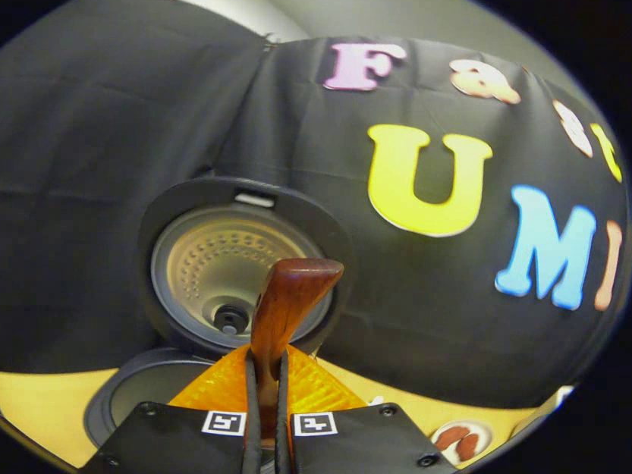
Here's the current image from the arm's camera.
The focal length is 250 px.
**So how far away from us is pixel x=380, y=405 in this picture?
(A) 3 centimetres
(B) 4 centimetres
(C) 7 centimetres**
C

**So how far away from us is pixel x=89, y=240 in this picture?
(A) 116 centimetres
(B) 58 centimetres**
B

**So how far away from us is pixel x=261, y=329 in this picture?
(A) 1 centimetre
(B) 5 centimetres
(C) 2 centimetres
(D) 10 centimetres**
D

